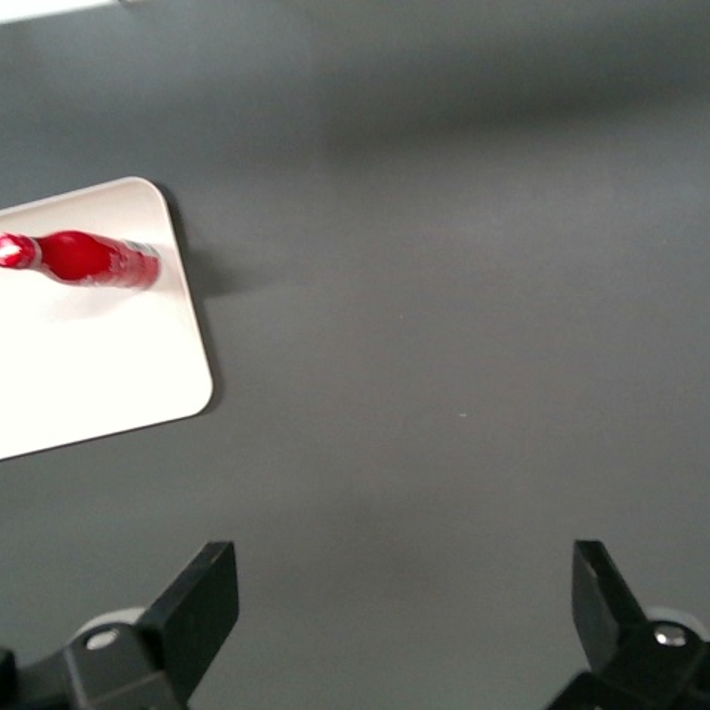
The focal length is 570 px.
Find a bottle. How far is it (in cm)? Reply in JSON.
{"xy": [74, 258], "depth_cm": 50.7}
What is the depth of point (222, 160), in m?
0.622
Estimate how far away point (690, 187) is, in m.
0.605
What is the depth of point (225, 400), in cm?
64.4
